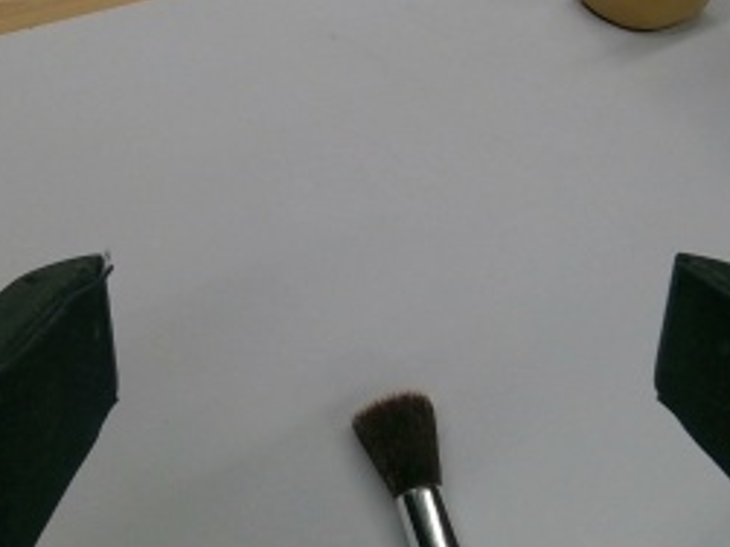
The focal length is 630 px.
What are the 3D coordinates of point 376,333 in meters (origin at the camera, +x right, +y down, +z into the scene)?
(0.004, 0.022, 0.232)

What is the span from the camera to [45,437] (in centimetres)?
7.3

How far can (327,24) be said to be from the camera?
1.240 ft

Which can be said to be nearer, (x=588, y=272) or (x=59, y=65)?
(x=588, y=272)

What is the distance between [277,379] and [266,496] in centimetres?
4.0

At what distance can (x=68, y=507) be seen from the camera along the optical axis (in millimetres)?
182

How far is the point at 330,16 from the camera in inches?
15.17

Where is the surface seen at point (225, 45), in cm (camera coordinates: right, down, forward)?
(-8.1, -13.3, 35.6)

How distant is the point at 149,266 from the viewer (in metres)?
0.244

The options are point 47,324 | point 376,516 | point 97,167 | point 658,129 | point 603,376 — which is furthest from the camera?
point 658,129

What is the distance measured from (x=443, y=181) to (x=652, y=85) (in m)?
0.152

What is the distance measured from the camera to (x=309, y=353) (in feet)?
0.737

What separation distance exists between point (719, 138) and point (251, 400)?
268 mm

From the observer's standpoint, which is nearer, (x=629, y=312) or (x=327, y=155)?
(x=629, y=312)

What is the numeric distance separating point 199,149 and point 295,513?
0.581ft

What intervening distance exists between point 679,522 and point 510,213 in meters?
0.133

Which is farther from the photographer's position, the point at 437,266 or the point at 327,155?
the point at 327,155

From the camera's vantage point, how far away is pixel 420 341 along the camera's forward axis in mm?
231

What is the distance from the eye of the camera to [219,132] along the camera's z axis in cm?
30.3

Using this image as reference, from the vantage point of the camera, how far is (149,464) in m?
0.193

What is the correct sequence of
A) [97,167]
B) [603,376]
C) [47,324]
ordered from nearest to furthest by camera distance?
[47,324]
[603,376]
[97,167]

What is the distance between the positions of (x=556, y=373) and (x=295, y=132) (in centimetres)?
16.6

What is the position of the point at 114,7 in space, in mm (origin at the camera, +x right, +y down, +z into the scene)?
(-172, -183, 413)
